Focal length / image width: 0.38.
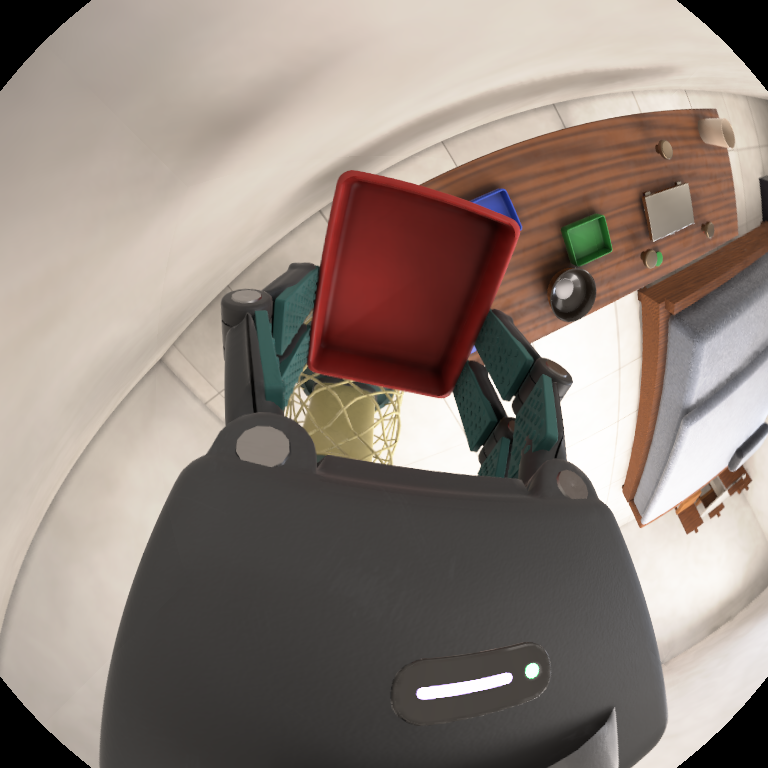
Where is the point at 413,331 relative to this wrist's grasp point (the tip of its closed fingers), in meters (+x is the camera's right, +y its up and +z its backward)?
(0.012, 0.012, -0.029)

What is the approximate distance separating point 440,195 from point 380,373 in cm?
9.4

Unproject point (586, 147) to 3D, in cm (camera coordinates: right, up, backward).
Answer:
(36.4, 42.5, -30.6)

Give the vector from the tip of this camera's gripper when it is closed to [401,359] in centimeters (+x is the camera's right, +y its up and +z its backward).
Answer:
(0.6, -0.3, -3.9)

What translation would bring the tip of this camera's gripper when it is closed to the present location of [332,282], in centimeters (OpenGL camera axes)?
(-3.0, 3.4, -1.2)

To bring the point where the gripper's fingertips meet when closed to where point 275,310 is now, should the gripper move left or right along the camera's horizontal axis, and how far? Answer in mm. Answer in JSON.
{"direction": "left", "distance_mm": 38}

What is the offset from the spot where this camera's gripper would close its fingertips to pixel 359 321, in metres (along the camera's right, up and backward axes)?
(-0.018, 0.016, -0.026)

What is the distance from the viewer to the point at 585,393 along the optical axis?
1.658 m

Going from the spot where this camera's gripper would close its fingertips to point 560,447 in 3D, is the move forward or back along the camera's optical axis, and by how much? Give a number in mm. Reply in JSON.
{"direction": "back", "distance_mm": 66}

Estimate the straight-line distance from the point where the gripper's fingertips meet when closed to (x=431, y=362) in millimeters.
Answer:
47

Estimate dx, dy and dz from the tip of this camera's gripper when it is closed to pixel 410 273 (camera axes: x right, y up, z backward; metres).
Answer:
(0.009, 0.038, -0.009)

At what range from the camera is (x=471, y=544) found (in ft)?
0.105

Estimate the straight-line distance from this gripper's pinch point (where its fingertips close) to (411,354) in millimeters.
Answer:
39

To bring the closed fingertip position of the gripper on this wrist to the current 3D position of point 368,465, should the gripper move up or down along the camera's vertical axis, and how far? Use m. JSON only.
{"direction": "down", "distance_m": 0.030}

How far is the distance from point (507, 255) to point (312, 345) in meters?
0.099

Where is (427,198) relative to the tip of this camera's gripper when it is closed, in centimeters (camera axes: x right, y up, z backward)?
(1.5, 6.8, 1.5)

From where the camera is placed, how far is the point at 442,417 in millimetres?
1777

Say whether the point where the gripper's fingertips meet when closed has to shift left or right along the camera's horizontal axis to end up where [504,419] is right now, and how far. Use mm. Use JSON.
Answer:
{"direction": "right", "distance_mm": 44}

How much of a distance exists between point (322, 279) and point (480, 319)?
0.073m

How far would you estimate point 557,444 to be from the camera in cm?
6.2
